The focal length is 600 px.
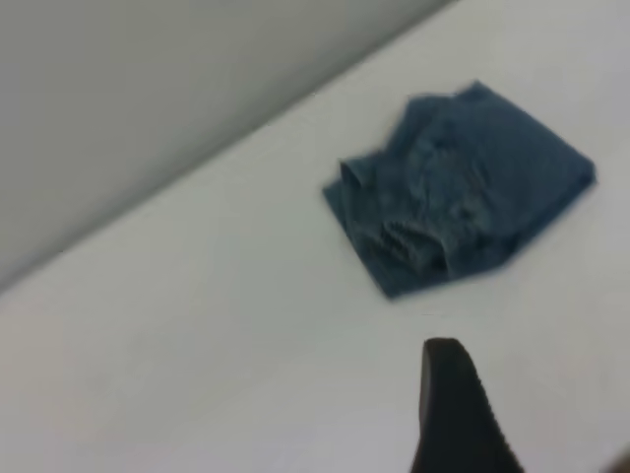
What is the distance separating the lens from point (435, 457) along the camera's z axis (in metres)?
0.083

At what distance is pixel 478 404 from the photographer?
3.86 inches

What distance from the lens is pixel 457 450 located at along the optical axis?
84 millimetres

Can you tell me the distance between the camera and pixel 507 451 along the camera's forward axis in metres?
0.086

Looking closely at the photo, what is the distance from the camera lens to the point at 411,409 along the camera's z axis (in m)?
0.494

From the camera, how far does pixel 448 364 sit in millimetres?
111

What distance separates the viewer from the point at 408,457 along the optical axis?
0.472 m
